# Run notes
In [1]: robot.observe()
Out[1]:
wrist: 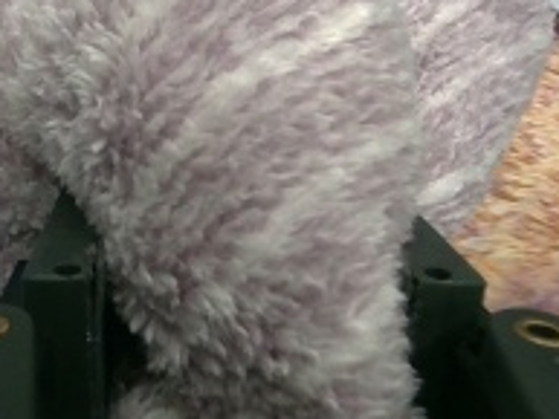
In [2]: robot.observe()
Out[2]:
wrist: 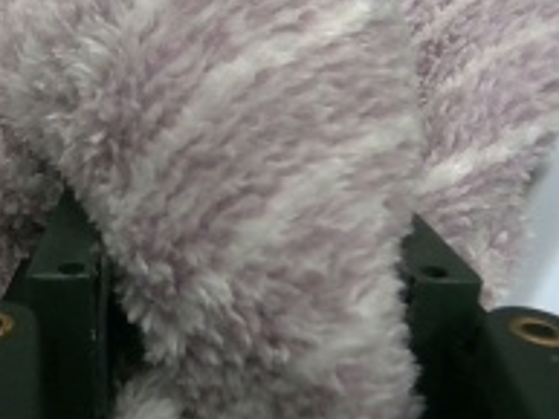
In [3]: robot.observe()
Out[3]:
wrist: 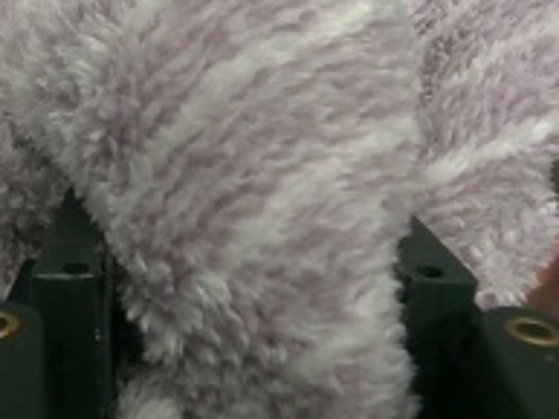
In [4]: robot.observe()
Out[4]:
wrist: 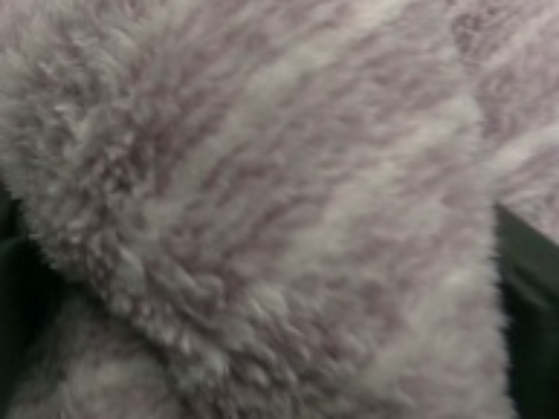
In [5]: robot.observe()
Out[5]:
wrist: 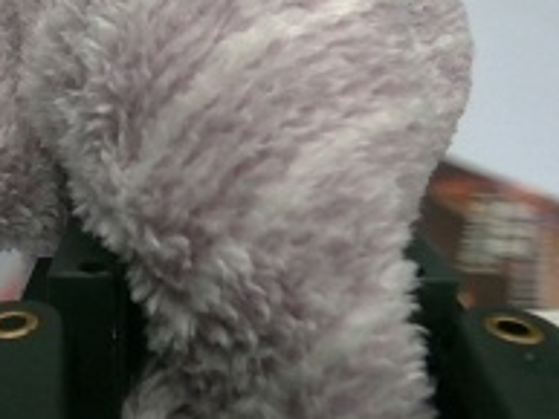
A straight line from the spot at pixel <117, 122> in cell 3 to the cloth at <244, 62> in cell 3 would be 0.6 inches long.
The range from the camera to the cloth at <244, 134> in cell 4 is 2.5 inches.
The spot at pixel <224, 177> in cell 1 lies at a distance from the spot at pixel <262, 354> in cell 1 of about 0.7 inches.
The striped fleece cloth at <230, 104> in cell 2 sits 2.7 inches from the camera.
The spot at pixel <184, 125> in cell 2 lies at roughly 2.7 inches from the camera.
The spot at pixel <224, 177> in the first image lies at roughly 2.6 inches from the camera.
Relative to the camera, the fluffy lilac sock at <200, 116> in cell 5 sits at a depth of 2.9 inches.
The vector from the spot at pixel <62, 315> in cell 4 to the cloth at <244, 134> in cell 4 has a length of 1.3 inches.
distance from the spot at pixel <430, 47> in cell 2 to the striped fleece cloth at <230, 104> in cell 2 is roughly 1.6 inches
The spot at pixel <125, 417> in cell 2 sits 2.9 inches from the camera.
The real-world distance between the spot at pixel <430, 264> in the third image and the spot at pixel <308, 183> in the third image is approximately 0.8 inches.
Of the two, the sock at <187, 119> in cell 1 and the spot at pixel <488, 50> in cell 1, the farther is the spot at pixel <488, 50> in cell 1.
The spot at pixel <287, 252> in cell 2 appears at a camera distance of 2.6 inches.
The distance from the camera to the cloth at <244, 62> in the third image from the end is 2.8 inches.
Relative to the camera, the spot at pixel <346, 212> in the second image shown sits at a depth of 2.7 inches.
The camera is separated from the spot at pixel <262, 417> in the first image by 2.8 inches.
